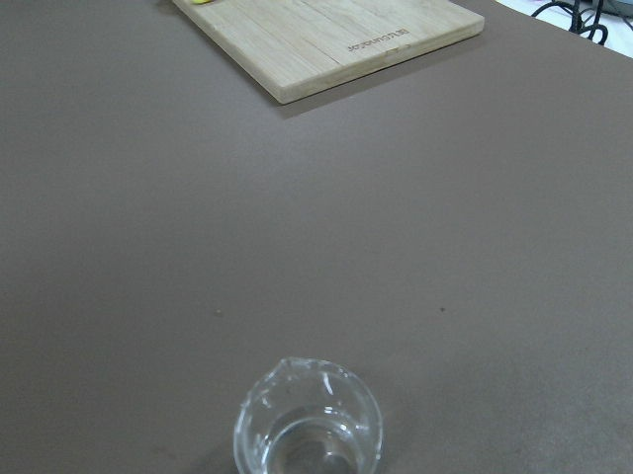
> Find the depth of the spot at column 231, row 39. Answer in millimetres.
453 millimetres
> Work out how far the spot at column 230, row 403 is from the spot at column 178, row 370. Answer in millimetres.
34 millimetres
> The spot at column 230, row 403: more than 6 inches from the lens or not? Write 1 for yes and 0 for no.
1
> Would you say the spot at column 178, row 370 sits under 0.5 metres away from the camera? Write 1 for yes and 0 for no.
1
